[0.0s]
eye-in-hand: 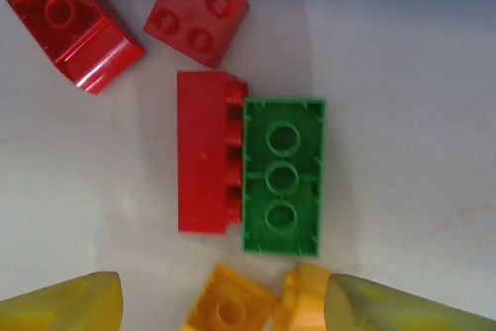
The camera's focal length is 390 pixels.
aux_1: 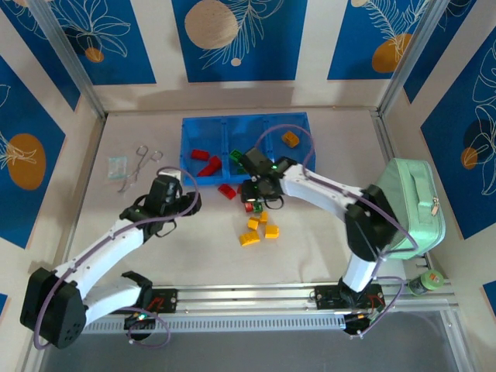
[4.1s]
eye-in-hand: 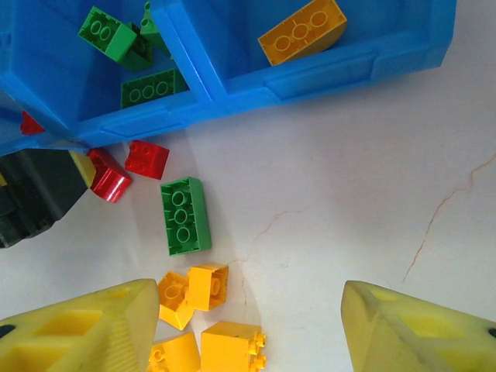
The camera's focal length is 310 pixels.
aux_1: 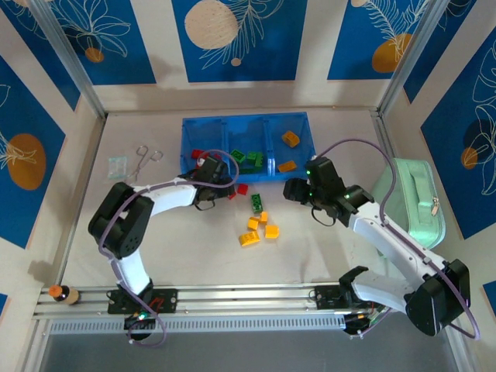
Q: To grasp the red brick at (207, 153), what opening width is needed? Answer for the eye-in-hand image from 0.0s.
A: 25 millimetres
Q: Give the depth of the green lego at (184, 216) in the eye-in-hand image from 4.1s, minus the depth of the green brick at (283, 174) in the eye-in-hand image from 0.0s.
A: 116 millimetres
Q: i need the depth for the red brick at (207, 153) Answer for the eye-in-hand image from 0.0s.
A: 149 millimetres
